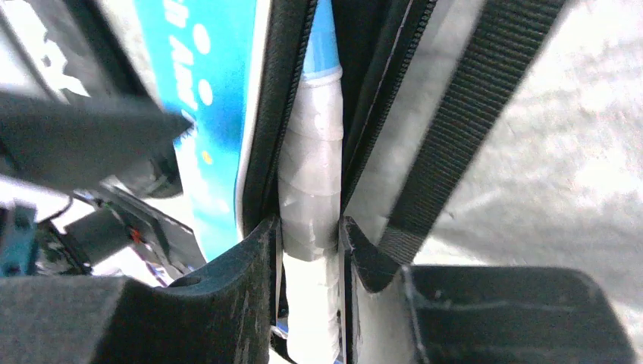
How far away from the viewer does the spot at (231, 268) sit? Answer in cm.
approximately 8.3 cm
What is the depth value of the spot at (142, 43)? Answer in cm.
approximately 21.7 cm
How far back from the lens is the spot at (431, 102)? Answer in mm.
approximately 115 mm
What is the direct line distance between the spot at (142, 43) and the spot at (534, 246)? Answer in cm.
approximately 24.9 cm
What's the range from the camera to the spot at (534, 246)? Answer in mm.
approximately 116 mm
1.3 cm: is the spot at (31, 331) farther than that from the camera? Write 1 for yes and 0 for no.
1
